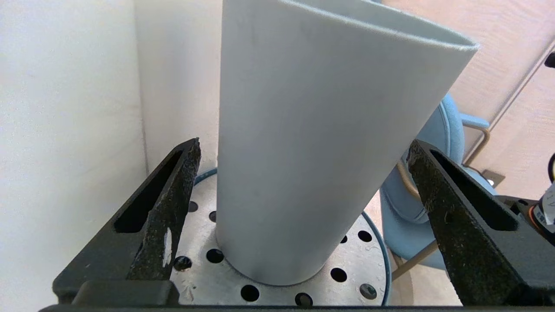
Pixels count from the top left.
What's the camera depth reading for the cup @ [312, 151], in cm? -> 8.6 cm
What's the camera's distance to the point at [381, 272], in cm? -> 15.0 cm
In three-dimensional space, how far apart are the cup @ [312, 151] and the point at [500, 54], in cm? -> 115.2 cm
